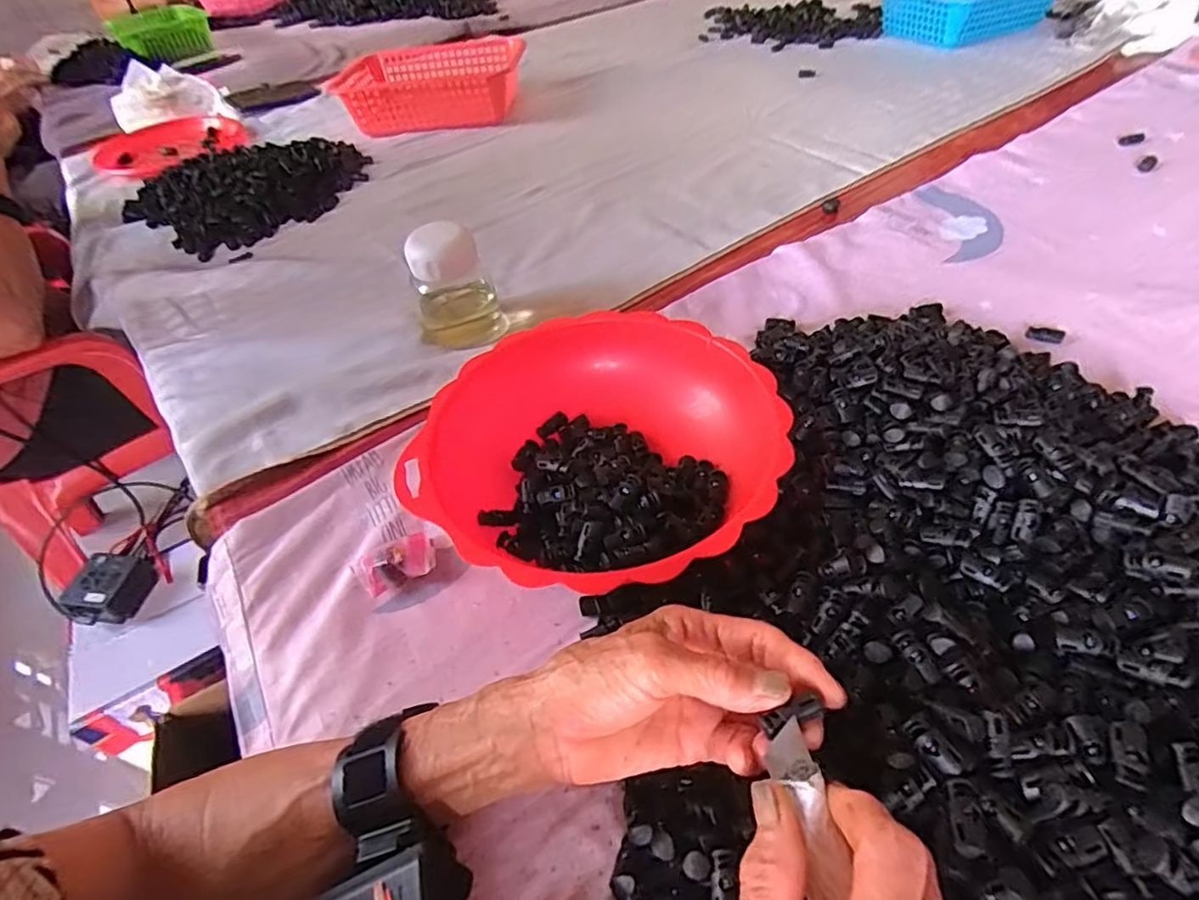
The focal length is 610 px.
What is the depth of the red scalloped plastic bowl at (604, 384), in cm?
43.3
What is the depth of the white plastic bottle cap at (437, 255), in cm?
55.5
